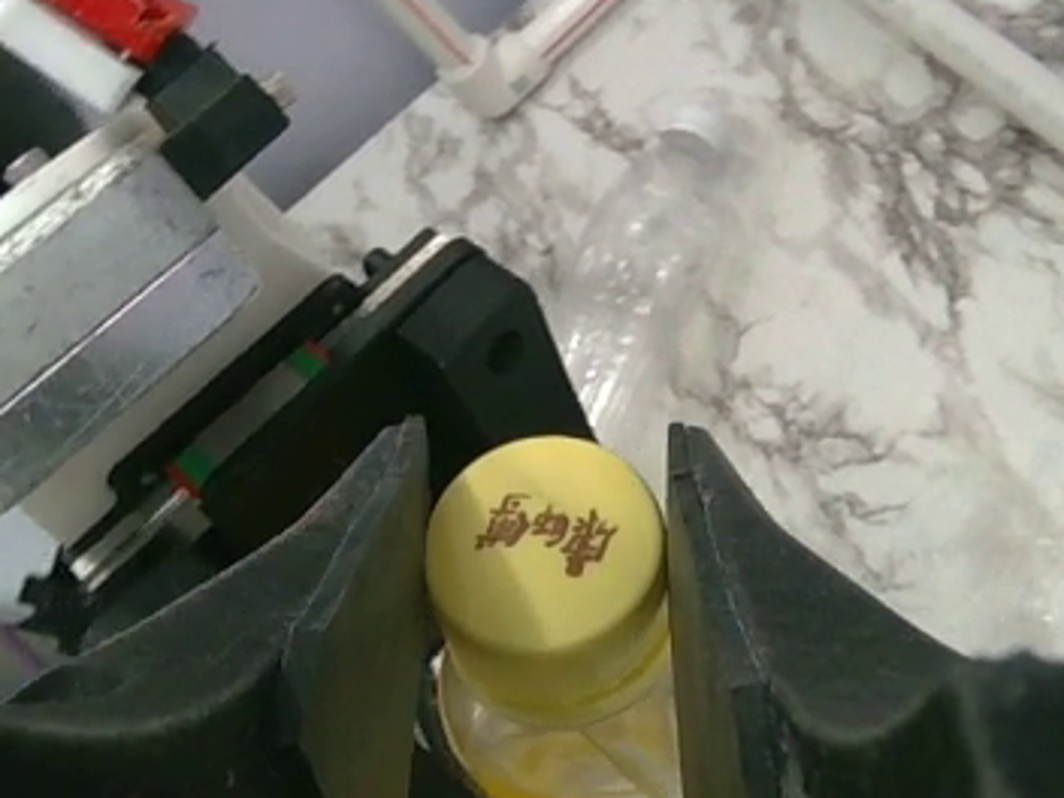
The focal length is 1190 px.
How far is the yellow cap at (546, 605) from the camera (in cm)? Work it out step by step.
Real span ≈ 3.4 cm
Opposite edges: (542, 440), (550, 718)
Apparent span = sqrt((550 - 542)^2 + (718 - 440)^2) = 278 px
Distance from the camera = focal length * real span / apparent span = 1190 * 3.4 / 278 = 14.6 cm
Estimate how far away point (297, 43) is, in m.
0.74
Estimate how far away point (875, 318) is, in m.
0.53
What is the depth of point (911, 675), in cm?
7.3
